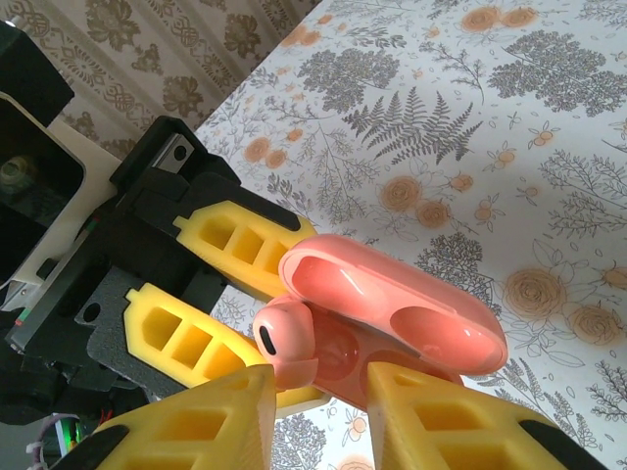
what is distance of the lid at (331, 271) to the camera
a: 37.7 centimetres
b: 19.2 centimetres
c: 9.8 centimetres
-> c
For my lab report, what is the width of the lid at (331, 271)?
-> 1.9 centimetres
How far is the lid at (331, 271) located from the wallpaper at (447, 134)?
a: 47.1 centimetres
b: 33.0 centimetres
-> b
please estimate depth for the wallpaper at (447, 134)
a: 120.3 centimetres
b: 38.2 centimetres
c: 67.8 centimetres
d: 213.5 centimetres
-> b
